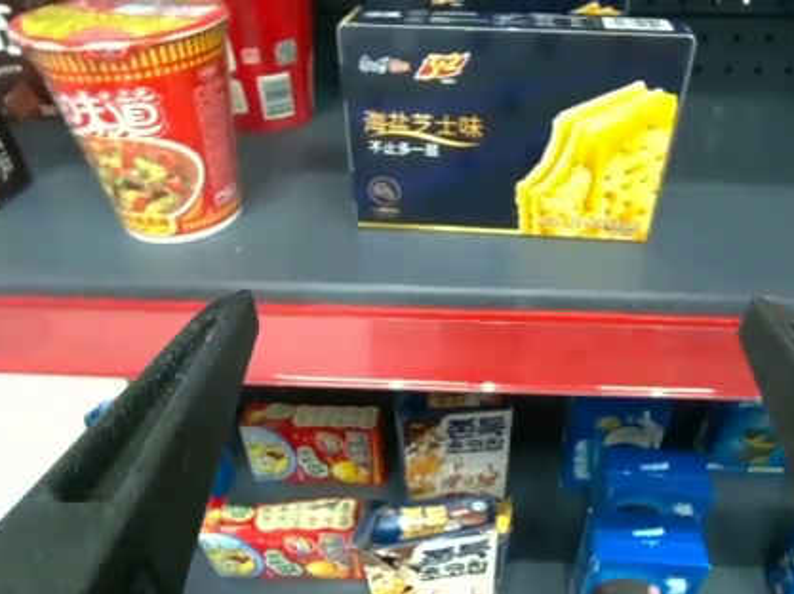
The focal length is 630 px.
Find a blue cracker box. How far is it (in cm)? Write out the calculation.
Location: (497, 149)
Edges: (345, 116), (672, 130)
Size in the image = sqrt((672 - 345)^2 + (130 - 116)^2) = 327 px
Physical size ≈ 15.7 cm
Depth = focal length * physical size / size in the image = 630 * 15.7 / 327 = 30.2 cm
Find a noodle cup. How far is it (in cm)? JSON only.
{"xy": [126, 56], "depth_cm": 26.6}
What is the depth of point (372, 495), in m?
0.692
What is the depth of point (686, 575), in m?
0.513
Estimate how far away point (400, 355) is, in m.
0.306
